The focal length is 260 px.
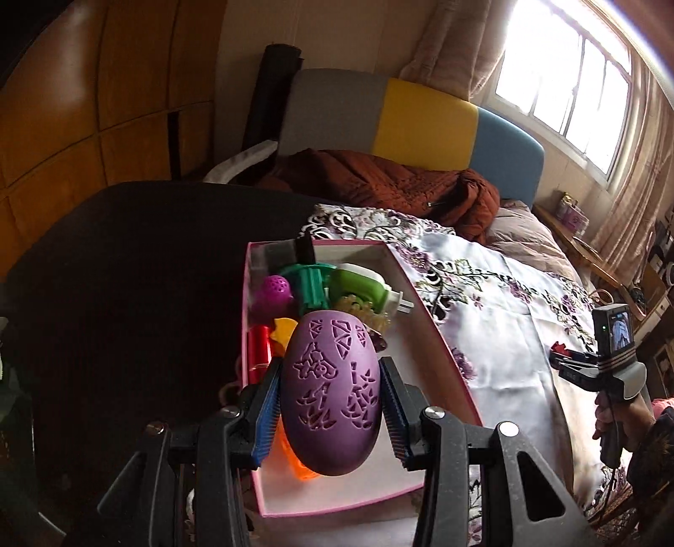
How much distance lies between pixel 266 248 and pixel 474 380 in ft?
0.927

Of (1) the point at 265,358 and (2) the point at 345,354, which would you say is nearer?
(2) the point at 345,354

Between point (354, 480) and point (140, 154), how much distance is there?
45.61 inches

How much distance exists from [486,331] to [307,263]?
0.255 meters

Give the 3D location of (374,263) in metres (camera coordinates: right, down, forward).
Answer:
(0.062, -0.042, 0.360)

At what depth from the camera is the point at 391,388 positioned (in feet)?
0.306

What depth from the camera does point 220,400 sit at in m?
0.198

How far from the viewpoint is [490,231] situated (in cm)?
67.0

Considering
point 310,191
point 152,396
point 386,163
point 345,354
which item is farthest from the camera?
point 386,163

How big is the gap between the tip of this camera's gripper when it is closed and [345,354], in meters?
0.032

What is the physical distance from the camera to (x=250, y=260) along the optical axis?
299 millimetres

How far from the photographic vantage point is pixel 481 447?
61mm

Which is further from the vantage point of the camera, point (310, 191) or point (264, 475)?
point (310, 191)

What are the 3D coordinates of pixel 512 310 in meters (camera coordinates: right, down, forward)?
(0.307, 0.028, 0.358)

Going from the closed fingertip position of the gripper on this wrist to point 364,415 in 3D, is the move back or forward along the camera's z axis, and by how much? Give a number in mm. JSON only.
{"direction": "back", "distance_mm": 41}

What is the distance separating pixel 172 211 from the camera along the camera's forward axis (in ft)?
1.358

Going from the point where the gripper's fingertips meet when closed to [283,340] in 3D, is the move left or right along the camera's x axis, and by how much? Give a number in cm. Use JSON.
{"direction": "left", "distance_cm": 4.1}

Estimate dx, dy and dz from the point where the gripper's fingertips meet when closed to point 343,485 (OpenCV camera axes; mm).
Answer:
(10, 113, 29)

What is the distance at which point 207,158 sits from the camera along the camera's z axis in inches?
45.69

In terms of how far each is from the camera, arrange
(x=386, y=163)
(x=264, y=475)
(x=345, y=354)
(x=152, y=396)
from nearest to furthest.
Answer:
(x=345, y=354)
(x=264, y=475)
(x=152, y=396)
(x=386, y=163)

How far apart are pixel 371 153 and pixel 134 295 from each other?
90.5 centimetres

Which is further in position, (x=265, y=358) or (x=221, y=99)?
(x=221, y=99)

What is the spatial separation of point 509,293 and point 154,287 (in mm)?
564

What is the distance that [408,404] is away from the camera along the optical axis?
0.266 feet

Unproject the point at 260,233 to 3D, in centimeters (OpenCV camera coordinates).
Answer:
(-11.1, -9.5, 39.0)

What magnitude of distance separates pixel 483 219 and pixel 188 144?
126.9cm

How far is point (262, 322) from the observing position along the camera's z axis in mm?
260
